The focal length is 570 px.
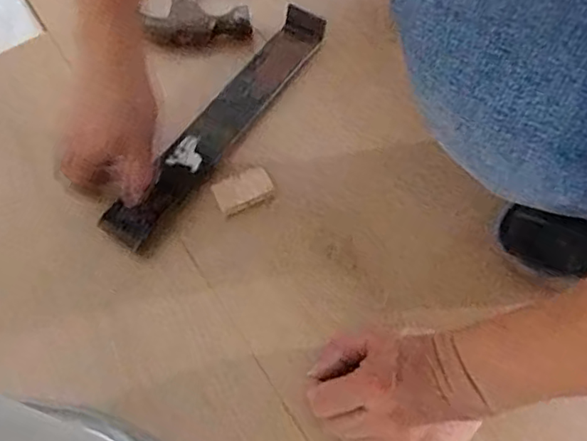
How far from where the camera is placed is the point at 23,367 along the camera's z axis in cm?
48.7

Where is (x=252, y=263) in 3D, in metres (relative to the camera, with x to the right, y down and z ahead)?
(-0.038, 0.040, 0.527)

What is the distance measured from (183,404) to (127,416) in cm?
4.7

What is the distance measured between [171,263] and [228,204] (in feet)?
0.25

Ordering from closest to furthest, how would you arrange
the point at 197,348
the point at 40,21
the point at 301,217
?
1. the point at 197,348
2. the point at 301,217
3. the point at 40,21

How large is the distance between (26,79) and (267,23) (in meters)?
0.29

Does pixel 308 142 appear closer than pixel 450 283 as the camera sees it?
No

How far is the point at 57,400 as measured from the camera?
476 millimetres

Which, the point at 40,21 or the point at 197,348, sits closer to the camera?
the point at 197,348

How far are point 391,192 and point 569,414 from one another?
235 mm

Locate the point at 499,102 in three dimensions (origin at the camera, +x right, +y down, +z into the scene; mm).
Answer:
(69, -40, 198)

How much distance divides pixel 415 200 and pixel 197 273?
0.22 metres

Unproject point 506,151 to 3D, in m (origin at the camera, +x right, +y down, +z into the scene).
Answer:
(0.075, -0.025, 0.208)

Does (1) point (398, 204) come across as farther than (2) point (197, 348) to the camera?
Yes

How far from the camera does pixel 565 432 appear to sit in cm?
48.3

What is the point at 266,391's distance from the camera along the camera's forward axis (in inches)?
18.96

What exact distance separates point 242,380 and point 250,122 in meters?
0.26

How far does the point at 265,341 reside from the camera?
19.51 inches

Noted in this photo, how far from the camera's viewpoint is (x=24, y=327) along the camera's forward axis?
0.50 meters

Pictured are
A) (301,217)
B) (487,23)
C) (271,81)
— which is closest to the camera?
(487,23)

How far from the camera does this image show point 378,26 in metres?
0.66

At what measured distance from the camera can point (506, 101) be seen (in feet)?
0.65

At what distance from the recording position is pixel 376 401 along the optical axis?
0.42 meters
